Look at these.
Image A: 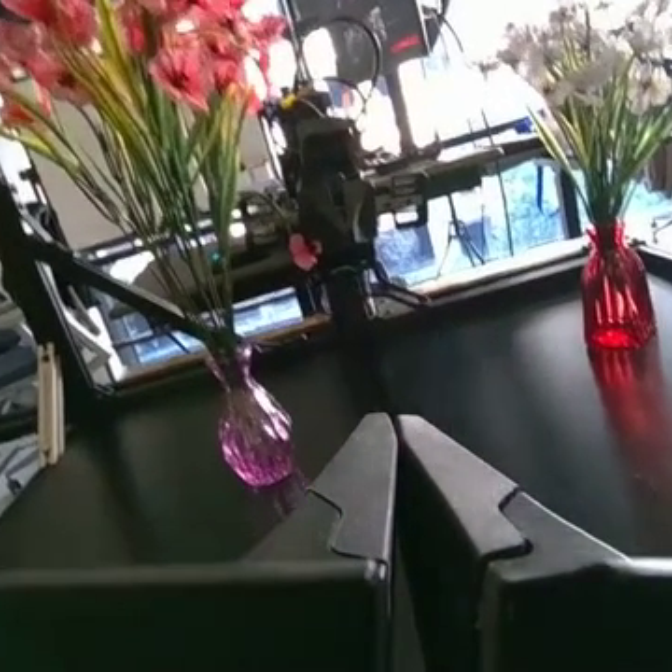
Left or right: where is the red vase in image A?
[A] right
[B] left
A

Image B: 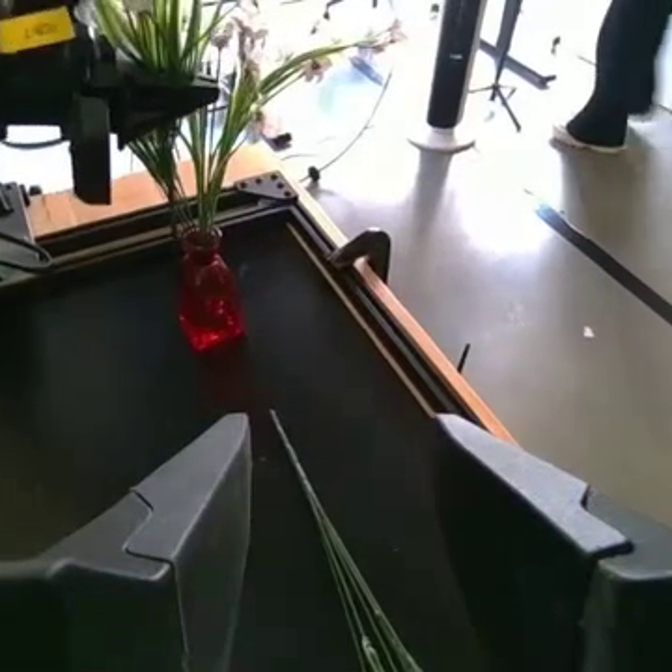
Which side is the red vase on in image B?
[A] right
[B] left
B

